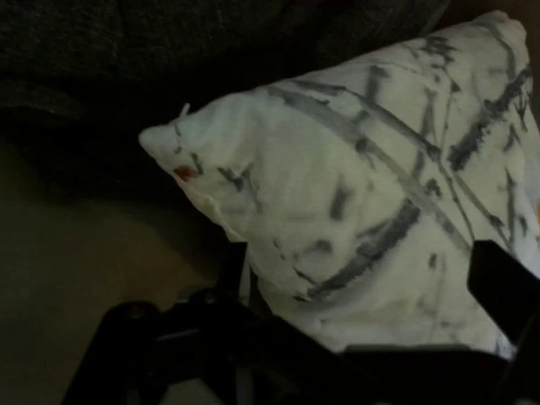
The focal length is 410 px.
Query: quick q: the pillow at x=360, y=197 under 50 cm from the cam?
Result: yes
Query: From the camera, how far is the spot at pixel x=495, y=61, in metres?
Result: ~0.364 m
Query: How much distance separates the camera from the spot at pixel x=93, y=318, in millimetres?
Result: ~319 mm
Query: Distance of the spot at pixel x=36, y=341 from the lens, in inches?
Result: ~11.3 in
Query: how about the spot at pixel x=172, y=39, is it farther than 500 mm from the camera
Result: no
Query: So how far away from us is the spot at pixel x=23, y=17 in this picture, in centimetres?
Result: ~26.6 cm
